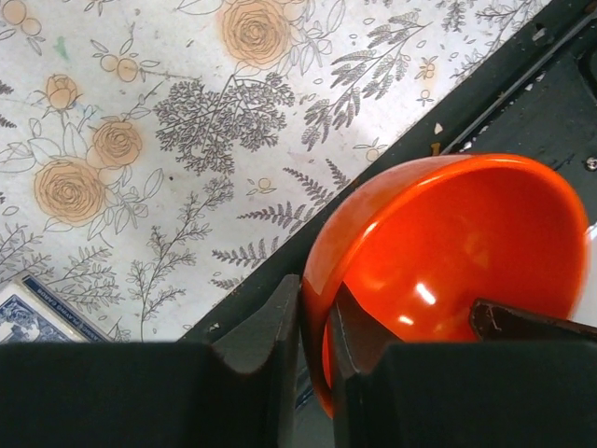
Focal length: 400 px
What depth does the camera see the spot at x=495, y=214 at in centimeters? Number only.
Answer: 14.9
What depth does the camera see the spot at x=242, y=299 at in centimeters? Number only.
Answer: 28.0
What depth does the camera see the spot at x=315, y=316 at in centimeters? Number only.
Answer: 11.4
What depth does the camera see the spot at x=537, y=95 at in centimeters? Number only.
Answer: 26.4
